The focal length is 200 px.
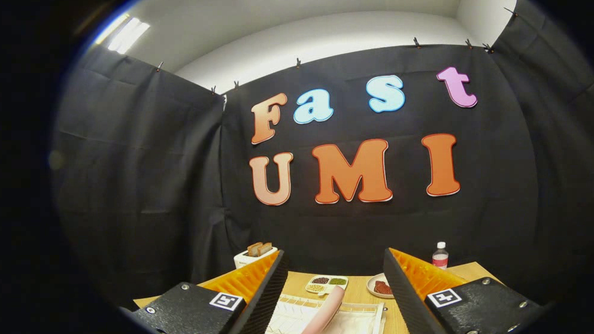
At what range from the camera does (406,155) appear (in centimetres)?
72.4

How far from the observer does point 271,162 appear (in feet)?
3.457

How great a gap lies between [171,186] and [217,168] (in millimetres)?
355

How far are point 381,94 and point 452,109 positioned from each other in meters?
0.356

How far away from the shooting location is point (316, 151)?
931mm

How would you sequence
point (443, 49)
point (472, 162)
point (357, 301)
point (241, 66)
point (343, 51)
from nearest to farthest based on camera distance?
point (357, 301) → point (472, 162) → point (443, 49) → point (343, 51) → point (241, 66)

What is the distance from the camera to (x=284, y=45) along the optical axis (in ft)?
4.569

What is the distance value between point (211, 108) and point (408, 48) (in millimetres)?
1357

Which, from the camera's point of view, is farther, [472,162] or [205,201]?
[205,201]

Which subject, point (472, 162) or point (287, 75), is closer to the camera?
point (472, 162)

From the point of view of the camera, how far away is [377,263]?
70.3 cm

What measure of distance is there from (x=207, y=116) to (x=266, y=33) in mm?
1274

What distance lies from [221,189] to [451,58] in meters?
1.627

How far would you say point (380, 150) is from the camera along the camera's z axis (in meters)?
0.781

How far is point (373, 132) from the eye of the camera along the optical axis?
2.665 feet

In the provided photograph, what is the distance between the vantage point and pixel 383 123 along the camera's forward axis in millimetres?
795

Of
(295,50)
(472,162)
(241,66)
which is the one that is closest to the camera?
(472,162)

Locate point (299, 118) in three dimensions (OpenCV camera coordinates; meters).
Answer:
(0.008, -0.295, 1.021)

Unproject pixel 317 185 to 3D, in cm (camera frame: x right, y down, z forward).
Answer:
(9.2, 9.7, 90.3)

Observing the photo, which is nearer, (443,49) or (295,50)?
(443,49)

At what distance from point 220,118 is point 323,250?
1191 mm

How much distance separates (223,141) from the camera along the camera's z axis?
128.4cm

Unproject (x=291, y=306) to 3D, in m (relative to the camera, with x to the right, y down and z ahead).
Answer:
(-0.046, 0.494, 0.464)
